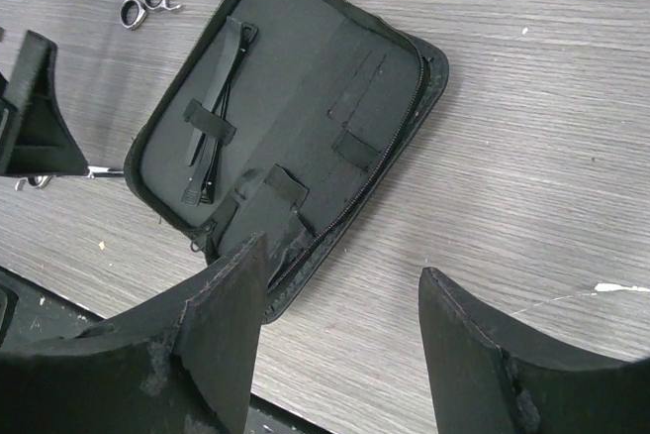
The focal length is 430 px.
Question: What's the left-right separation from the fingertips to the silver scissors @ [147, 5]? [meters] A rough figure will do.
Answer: 0.18 m left.

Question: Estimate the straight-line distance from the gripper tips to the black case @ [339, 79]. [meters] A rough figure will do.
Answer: 0.19 m.

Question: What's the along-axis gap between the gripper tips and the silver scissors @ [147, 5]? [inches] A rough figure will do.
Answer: 12 in more.

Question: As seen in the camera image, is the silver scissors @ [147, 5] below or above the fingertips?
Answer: In the camera image, the silver scissors @ [147, 5] is above the fingertips.

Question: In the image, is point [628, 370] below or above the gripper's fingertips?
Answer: In the image, point [628, 370] is below the gripper's fingertips.

